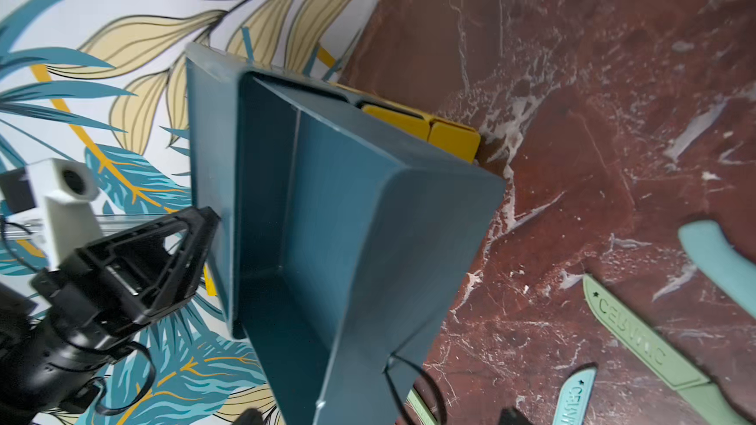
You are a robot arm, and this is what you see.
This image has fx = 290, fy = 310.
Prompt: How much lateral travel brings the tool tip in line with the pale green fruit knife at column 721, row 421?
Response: 213 millimetres right.

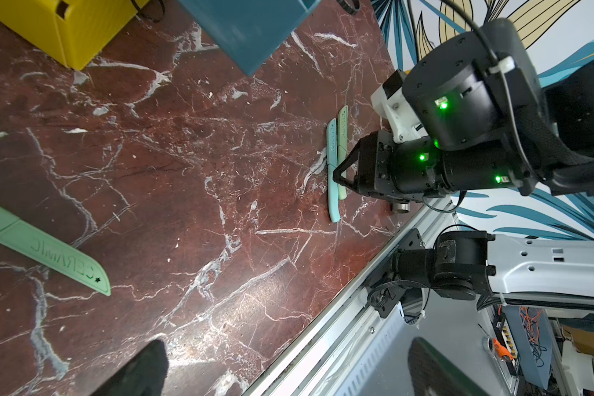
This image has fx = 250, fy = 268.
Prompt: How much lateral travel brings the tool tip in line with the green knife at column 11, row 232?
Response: 208 millimetres left.

